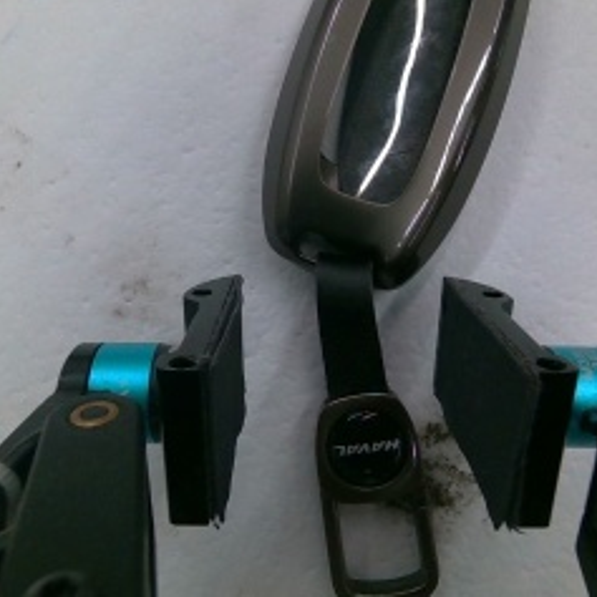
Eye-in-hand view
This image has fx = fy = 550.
[request] How long would the black strap be if I held it up to a ruler? A rough figure will do.
[reply] 3 centimeters
[request] How far into the scene is the black strap, counting from the camera? A rough figure will do.
[reply] 11 centimeters
[request] Planning a pinch grasp on the black strap: how wide is it? A rough figure will do.
[reply] 1 centimeter
